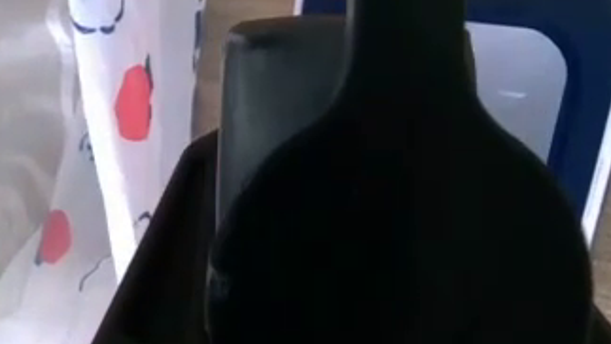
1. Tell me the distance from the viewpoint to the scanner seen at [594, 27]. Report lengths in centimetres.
approx. 15.1 cm
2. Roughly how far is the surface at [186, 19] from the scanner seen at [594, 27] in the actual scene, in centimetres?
approx. 15.2 cm
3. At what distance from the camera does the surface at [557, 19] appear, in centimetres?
approx. 15.5 cm
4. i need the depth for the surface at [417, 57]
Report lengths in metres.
approx. 0.063 m
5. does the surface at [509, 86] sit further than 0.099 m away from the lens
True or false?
true
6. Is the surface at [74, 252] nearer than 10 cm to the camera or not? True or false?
false
